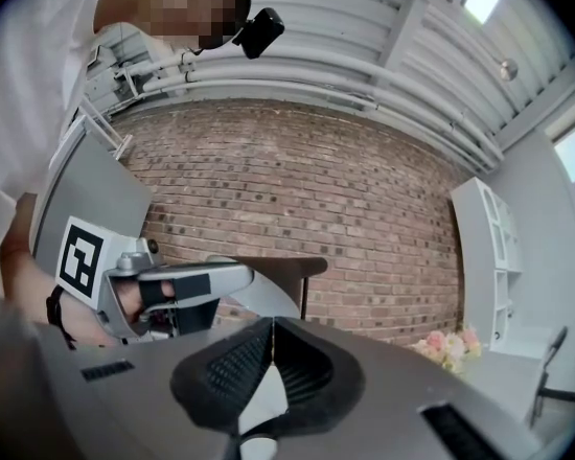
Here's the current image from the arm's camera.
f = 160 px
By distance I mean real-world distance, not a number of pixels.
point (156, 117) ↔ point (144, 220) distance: 110.8 cm.
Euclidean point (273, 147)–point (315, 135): 33.6 cm.
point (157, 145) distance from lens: 88.8 cm.
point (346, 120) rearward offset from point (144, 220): 43.5 cm.
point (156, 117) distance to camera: 100.3 cm.
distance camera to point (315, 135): 103.4 cm.
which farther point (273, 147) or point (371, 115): Point (371, 115).
